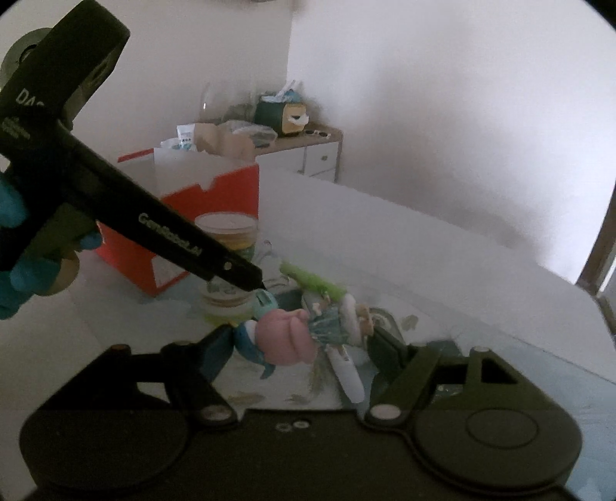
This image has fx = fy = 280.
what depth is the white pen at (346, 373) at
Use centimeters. 23 cm, roughly.
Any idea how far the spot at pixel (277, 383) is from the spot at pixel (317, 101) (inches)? Around 52 in.
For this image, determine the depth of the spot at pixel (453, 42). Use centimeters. Close to 77 cm.
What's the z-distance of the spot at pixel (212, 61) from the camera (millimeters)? Around 868 mm.
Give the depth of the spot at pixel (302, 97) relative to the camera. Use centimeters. Estimated at 126 cm.
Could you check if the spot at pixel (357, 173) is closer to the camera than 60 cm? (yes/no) no
